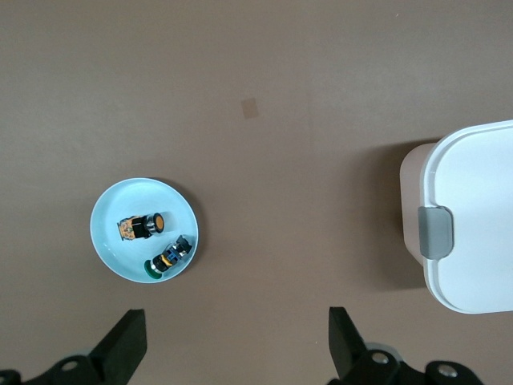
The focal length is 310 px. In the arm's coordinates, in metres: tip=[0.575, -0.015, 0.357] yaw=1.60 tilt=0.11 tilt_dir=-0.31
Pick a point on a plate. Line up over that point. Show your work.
Plate: at (113, 208)
Where the gripper would land: (260, 191)
Offset right in the image ≈ -0.256 m
Offset up in the image ≈ -0.026 m
Image right, in the arm's axes = (cos(yaw), sin(yaw)) = (cos(1.60), sin(1.60)) = (-0.029, 1.000)
Image up, in the arm's axes = (-sin(yaw), cos(yaw)) = (-1.000, -0.029)
Move = offset right × image right + offset up × image up = -0.256 × (-0.029, 1.000) + (-0.026) × (-1.000, -0.029) = (0.033, -0.255) m
New position = tip + move = (0.575, -0.015) + (0.033, -0.255) = (0.608, -0.270) m
Distance to move = √(0.033² + (-0.255)²) = 0.257 m
Lined up before moving (within 0.02 m)? 0.257 ≥ 0.02, so no
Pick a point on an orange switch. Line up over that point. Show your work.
Orange switch: at (143, 227)
Where the gripper would land: (260, 191)
Offset right in the image ≈ -0.194 m
Offset up in the image ≈ -0.051 m
Image right, in the arm's axes = (cos(yaw), sin(yaw)) = (cos(1.60), sin(1.60)) = (-0.029, 1.000)
Image up, in the arm's axes = (-sin(yaw), cos(yaw)) = (-1.000, -0.029)
Move = offset right × image right + offset up × image up = -0.194 × (-0.029, 1.000) + (-0.051) × (-1.000, -0.029) = (0.057, -0.193) m
New position = tip + move = (0.575, -0.015) + (0.057, -0.193) = (0.632, -0.208) m
Distance to move = √(0.057² + (-0.193)²) = 0.201 m
Lined up before moving (within 0.02 m)? 0.201 ≥ 0.02, so no
